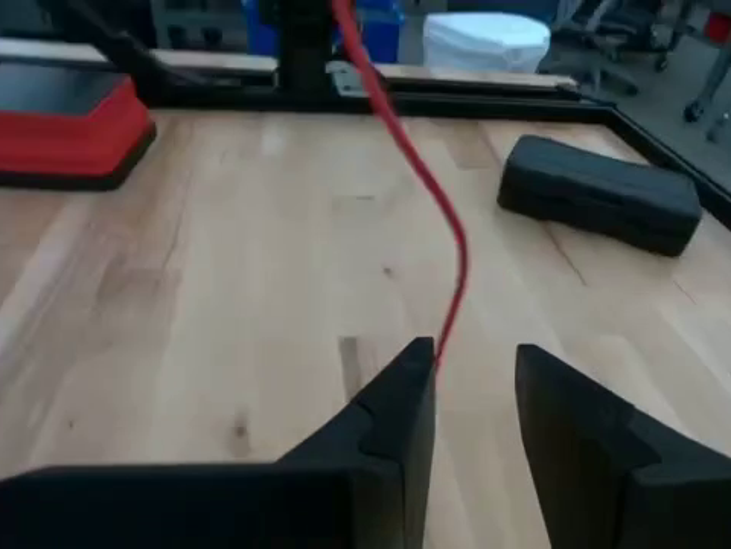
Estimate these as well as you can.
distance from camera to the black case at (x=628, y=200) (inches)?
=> The black case at (x=628, y=200) sits about 15.1 in away.
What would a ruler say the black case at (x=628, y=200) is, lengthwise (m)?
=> Approximately 0.154 m.
